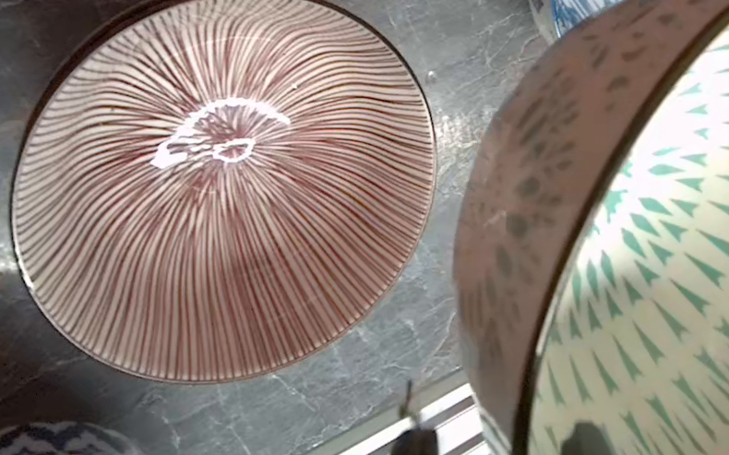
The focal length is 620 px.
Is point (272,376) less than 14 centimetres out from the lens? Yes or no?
No.
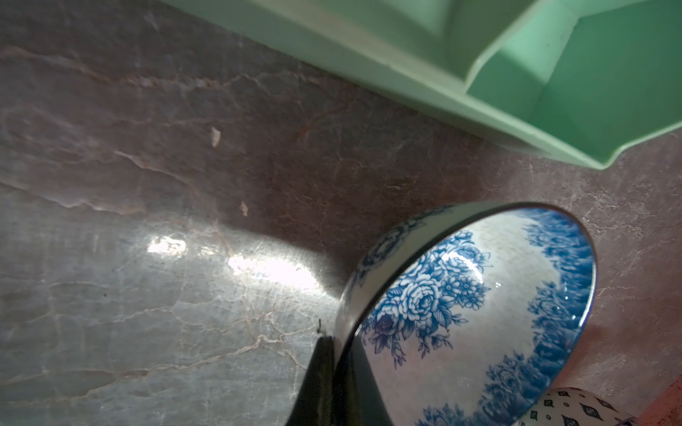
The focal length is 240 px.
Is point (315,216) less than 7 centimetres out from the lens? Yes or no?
No.
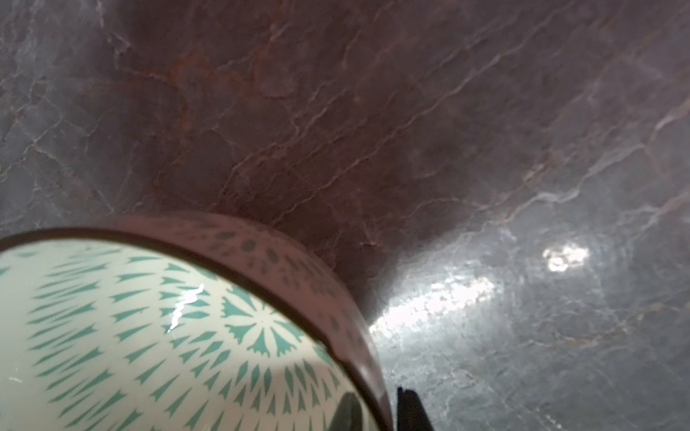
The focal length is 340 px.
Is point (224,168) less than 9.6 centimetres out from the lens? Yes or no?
No.
